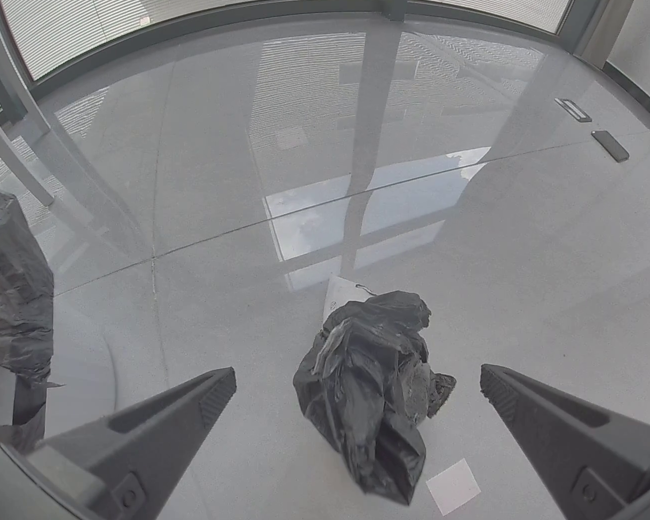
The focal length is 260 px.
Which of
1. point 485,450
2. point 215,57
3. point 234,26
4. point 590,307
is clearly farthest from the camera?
point 234,26

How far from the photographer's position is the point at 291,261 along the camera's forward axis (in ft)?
0.86

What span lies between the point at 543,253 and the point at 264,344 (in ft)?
1.10

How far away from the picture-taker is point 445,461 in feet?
0.56

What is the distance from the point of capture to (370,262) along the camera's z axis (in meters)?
0.26

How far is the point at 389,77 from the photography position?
0.44m

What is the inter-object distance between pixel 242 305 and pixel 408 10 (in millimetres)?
1184

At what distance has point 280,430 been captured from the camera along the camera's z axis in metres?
0.19

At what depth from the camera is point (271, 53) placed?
1.647ft

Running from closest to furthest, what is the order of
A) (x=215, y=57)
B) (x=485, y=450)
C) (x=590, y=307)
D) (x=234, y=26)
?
(x=485, y=450) → (x=590, y=307) → (x=215, y=57) → (x=234, y=26)

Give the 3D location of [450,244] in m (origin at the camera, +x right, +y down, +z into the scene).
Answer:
(0.138, -0.016, 0.264)

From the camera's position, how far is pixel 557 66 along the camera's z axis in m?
0.64

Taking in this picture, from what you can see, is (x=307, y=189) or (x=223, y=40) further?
(x=223, y=40)

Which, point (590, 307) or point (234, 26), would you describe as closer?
point (590, 307)

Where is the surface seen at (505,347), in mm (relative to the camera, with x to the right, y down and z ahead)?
(174, 89, 209)

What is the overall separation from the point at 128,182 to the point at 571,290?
2.028ft

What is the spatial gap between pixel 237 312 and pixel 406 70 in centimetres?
57.0

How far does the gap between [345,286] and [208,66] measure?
1.979 ft

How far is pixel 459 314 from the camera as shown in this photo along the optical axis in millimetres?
229

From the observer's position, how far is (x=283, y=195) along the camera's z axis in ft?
0.99

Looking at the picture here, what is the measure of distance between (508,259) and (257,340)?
282mm

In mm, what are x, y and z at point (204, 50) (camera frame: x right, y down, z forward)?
(-342, -550, 540)
